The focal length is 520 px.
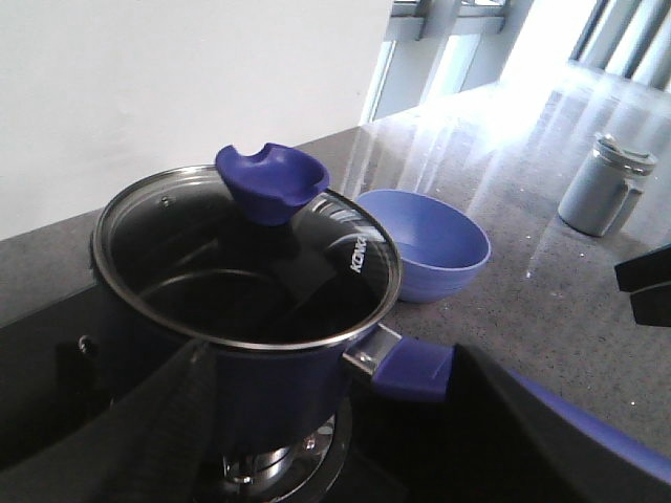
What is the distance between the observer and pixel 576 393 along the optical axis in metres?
0.479

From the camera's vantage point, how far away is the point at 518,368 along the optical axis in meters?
0.487

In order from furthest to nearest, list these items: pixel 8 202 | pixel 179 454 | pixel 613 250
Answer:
pixel 613 250 > pixel 8 202 > pixel 179 454

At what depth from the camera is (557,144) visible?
112.7cm

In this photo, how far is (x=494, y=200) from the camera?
796 mm

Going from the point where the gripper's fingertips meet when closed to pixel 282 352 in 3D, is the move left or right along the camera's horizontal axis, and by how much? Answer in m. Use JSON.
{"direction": "left", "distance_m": 0.024}

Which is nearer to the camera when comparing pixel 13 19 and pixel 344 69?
pixel 13 19

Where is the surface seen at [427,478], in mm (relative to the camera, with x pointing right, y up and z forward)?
(62, -170, 357)

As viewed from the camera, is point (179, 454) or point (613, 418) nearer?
point (179, 454)

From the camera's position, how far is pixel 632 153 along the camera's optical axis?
2.394 ft

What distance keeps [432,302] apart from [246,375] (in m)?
0.316

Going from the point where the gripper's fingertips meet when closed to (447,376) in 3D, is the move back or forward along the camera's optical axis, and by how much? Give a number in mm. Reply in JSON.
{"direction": "forward", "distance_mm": 125}

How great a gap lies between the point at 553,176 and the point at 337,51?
1.531 feet

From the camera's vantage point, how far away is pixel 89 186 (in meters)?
0.511

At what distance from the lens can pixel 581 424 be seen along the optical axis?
0.221 meters

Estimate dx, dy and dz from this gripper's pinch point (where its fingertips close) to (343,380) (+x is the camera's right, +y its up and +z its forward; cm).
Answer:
(0.4, -4.9, 16.5)

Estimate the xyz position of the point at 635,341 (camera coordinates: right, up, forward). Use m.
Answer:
(0.330, -0.121, 0.574)

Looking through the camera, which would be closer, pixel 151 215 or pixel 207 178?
pixel 151 215

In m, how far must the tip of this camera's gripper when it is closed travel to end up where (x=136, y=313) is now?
0.147

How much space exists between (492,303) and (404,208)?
143 millimetres

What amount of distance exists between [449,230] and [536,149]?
572mm

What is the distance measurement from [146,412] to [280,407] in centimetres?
19.9

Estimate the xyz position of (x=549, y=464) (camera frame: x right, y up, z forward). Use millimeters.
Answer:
(29, -31, 70)

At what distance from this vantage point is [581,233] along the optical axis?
2.530ft

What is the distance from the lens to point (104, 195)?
53.0cm

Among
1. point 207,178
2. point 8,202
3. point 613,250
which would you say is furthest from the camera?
point 613,250

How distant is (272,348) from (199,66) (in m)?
0.410
